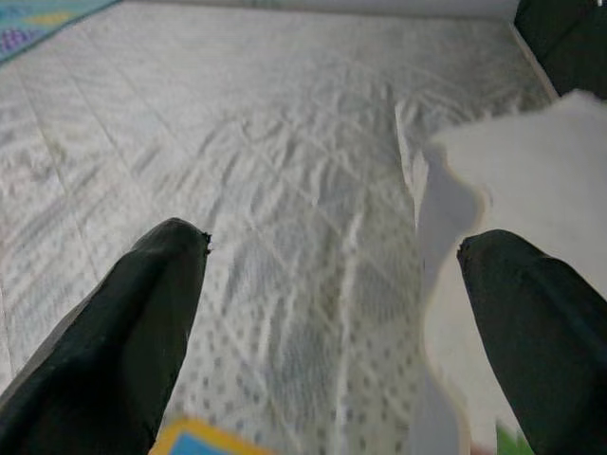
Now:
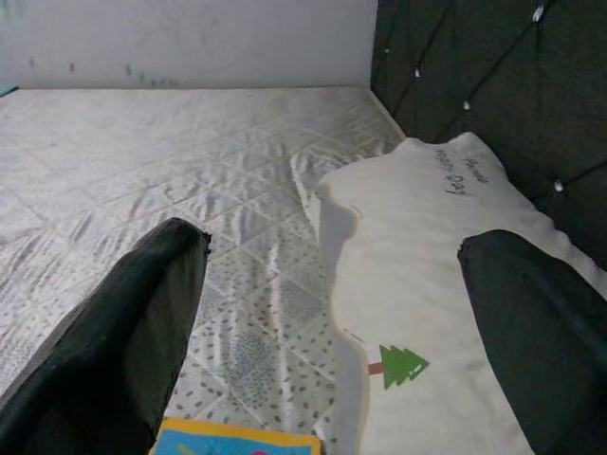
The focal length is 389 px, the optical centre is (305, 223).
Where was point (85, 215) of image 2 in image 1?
[154, 144]
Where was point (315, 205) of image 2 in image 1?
[420, 169]
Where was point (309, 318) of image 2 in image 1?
[387, 320]
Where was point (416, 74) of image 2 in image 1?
[599, 3]
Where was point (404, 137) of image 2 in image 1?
[554, 93]
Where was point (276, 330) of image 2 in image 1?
[342, 327]
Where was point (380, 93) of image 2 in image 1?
[528, 30]
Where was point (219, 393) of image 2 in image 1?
[256, 397]
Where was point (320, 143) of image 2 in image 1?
[435, 89]
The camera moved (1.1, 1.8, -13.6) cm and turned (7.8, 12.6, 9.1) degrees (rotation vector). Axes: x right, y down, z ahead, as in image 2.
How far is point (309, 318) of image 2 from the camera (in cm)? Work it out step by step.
Same point in image 1: (387, 320)
Lens distortion: small
Corrected for the turn = (387, 320) rotated by (-7.8, -12.6, -9.1) degrees = (321, 367)
Shift in y = 367 − 318 = 49 px
Pixels from centre = 367 − 223 = 144 px
Depth = (focal length × move down − pixels from centre × move ahead) ÷ shift = (389 × 1.8 − 144 × (-13.6)) ÷ 49 = (700.2 − (-1958.4)) ÷ 49 = 2658.6 ÷ 49 = 54.3 cm
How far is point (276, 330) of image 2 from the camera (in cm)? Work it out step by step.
Same point in image 1: (342, 327)
Lens distortion: small
Corrected for the turn = (342, 327) rotated by (-7.8, -12.6, -9.1) degrees = (277, 385)
Shift in y = 385 − 330 = 55 px
Pixels from centre = 385 − 223 = 162 px
Depth = (focal length × move down − pixels from centre × move ahead) ÷ shift = (389 × 1.8 − 162 × (-13.6)) ÷ 55 = (700.2 − (-2203.2)) ÷ 55 = 2903.4 ÷ 55 = 52.8 cm
